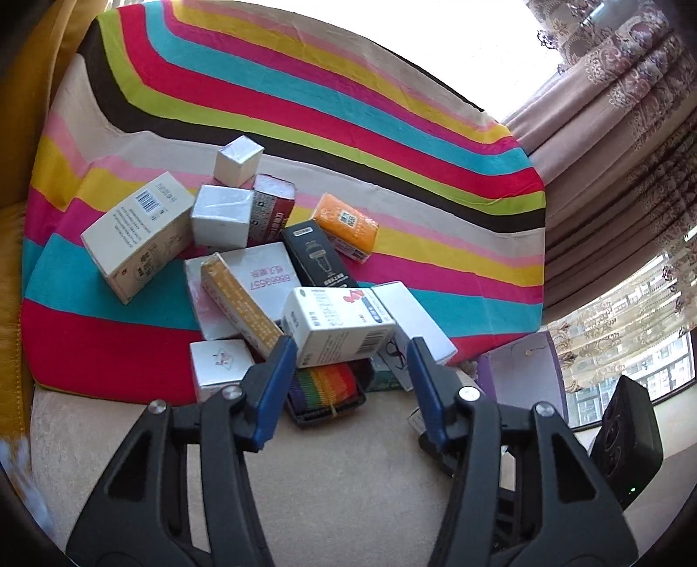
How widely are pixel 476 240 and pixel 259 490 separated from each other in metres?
0.507

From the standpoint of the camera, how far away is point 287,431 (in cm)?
15.3

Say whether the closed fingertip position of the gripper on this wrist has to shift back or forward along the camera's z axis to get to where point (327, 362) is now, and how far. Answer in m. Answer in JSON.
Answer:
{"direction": "forward", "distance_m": 0.050}

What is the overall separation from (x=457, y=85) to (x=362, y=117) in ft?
1.128

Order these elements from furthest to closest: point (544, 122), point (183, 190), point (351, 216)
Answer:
point (544, 122)
point (351, 216)
point (183, 190)

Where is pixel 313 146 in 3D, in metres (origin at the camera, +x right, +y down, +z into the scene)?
(-0.056, -0.193, 0.366)

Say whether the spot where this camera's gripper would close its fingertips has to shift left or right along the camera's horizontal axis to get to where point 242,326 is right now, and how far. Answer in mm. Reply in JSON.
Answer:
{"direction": "left", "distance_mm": 66}

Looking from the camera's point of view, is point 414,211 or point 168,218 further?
point 414,211

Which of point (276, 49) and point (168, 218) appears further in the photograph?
point (276, 49)

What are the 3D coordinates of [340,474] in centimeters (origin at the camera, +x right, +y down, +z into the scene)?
(-0.7, 12.3, 13.3)

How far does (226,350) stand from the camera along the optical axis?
0.155 m

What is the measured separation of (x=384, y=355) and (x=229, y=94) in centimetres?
42.0

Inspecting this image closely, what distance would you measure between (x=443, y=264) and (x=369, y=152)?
0.227 metres

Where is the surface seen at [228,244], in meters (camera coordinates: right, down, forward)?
(-0.095, -0.024, 0.192)

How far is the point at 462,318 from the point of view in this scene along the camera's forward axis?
0.347m

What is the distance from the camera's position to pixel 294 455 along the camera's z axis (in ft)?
0.450

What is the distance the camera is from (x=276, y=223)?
0.757 feet

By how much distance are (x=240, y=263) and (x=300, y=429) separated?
129 millimetres

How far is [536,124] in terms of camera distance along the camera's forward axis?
1.561ft

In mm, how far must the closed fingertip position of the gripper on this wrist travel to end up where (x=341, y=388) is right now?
63

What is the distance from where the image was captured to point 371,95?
17.85 inches

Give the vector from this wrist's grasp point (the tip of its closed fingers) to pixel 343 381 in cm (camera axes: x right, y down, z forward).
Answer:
(-0.5, 4.0, 4.9)

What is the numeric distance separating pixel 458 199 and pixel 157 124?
21.79 inches

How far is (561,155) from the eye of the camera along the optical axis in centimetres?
43.3

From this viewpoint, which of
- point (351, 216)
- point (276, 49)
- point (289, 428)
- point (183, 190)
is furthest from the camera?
point (276, 49)

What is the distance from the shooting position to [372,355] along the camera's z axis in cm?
20.3
